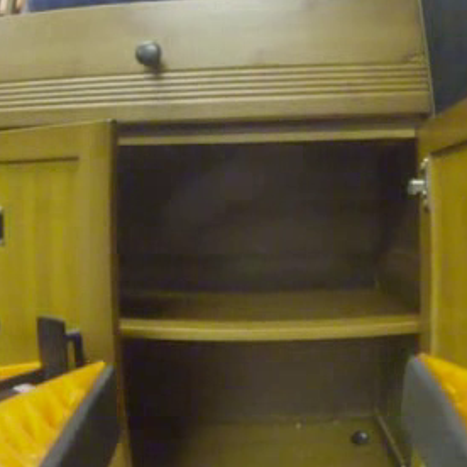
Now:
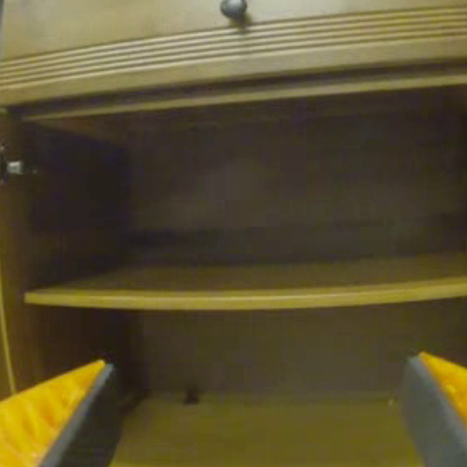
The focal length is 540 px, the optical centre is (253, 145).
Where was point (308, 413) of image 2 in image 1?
[215, 434]
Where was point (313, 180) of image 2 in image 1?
[226, 212]
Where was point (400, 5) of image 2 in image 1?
[308, 60]
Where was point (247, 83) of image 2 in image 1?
[160, 127]
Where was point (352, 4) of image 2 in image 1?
[264, 56]
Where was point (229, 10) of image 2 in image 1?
[144, 57]
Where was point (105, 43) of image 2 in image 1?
[28, 80]
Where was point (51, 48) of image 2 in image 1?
out of view
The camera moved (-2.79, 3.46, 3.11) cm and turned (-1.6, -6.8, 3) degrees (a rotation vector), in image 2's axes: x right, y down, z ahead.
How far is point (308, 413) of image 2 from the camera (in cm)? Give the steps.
Same point in image 1: (215, 434)
Lens distortion: too large to triangulate
Depth: about 71.8 cm
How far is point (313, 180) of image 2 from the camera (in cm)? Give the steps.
Same point in image 1: (226, 212)
Lens distortion: too large to triangulate
Depth: about 78.0 cm
